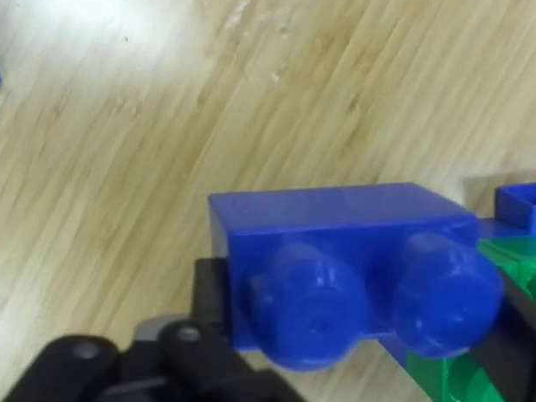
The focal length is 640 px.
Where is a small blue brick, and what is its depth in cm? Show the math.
Pixel: (357, 265)
Edge pixels: (230, 284), (492, 264)
Size in pixels = sqrt((492 - 230)**2 + (284 - 264)**2) = 263 px
Physical size ~ 5.8 cm
Distance = focal length * physical size / size in pixels = 640 * 5.8 / 263 = 14.1 cm
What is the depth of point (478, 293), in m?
0.137
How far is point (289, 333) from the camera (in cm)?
13.5
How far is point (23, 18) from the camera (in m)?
0.280
